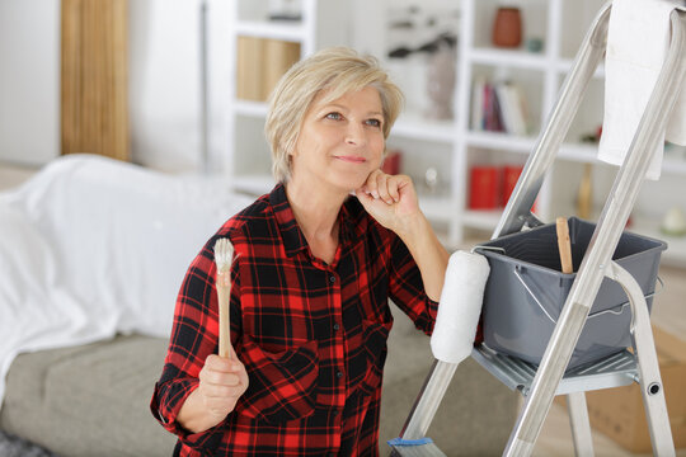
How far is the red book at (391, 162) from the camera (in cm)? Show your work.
Endpoints: (391, 150), (391, 175)
True span ≈ 14.5 cm
Span in pixels = 175 − 150 = 25 px
Focal length ≈ 970 px
Depth = focal length × true span / span in pixels = 970 × 14.5 / 25 = 562.6 cm
